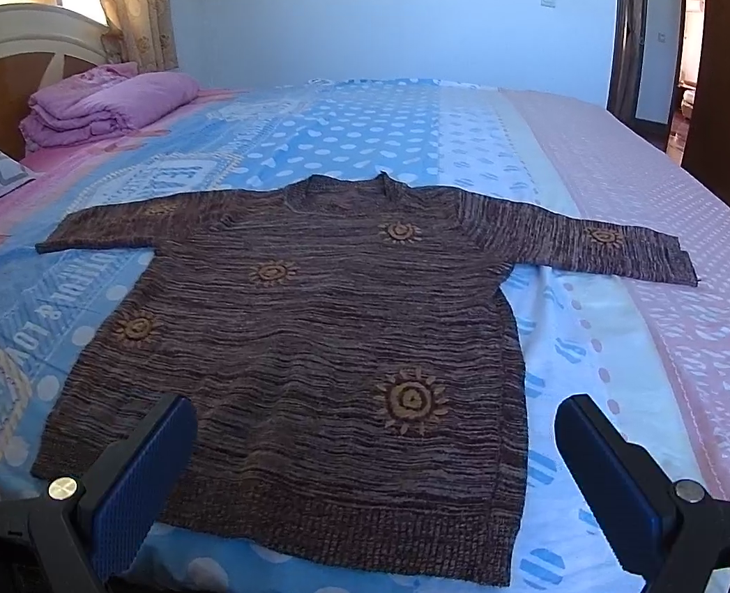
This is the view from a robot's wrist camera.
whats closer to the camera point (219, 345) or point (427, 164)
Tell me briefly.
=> From the camera's viewpoint, the closer of point (219, 345) and point (427, 164) is point (219, 345).
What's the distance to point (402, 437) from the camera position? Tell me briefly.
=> The range from the camera to point (402, 437) is 28.9 centimetres.
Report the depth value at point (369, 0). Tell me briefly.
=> Seen from the camera, point (369, 0) lies at a depth of 196.8 centimetres.
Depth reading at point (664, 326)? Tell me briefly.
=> Looking through the camera, point (664, 326) is about 35.3 centimetres away.
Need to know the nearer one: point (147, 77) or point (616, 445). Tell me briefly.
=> In the comparison between point (147, 77) and point (616, 445), the closer to the camera is point (616, 445).
